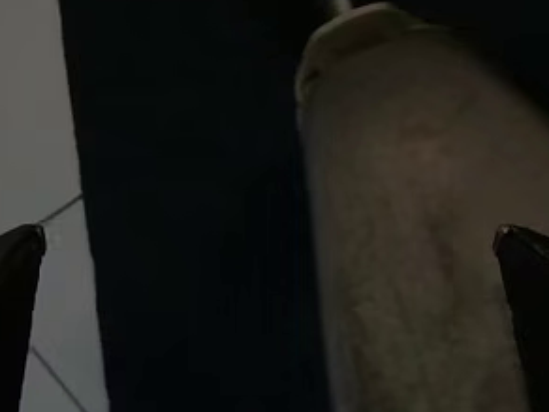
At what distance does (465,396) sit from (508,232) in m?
0.027

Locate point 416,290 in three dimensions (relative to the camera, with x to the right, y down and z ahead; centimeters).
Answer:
(2.5, 1.5, 13.8)

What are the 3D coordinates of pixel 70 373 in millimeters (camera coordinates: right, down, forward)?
(-180, 147, 660)

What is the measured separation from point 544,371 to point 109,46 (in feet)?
1.738

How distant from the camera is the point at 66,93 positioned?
0.582 m

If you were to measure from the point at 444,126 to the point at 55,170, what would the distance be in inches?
18.89

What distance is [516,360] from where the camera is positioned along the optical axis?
4.78 inches

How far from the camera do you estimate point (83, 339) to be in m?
0.653

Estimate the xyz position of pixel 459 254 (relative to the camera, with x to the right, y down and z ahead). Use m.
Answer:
(0.033, 0.009, 0.140)

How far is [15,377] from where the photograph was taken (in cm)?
9.6

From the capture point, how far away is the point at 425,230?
5.80 inches

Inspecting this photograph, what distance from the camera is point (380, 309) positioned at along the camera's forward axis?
141 mm

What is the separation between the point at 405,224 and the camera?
151 mm

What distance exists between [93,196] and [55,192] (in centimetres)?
3.1

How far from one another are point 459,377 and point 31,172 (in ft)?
1.728

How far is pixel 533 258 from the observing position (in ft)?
0.341

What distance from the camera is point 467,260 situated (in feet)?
0.453

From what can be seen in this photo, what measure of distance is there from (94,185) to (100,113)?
2.30 inches
